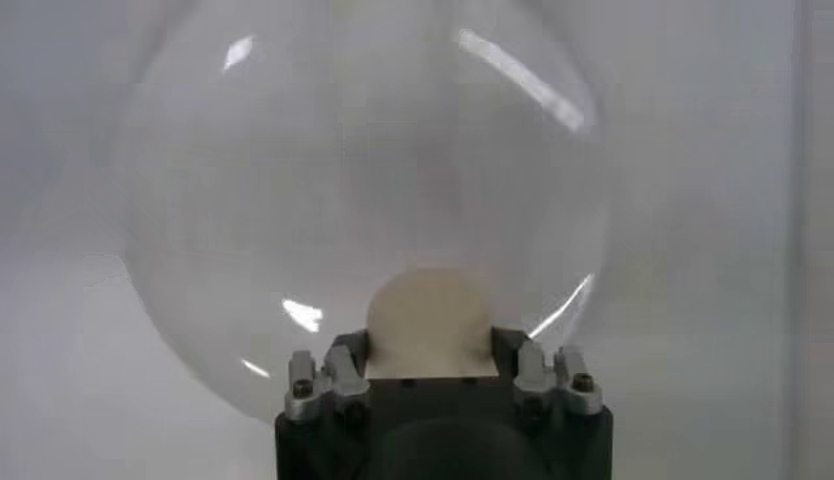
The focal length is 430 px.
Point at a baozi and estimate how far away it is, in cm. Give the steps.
Pixel: (429, 322)
Opposite edges: (367, 324), (491, 321)
Apparent size = √((491 − 367)² + (324 − 321)²) = 124 px
True size ≈ 6.4 cm
Depth = focal length × true size / apparent size = 430 × 6.4 / 124 = 22.2 cm
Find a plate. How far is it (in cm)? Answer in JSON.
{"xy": [262, 196], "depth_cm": 28.7}
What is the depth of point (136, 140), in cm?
26.1
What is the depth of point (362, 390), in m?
0.145
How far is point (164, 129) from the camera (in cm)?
26.6
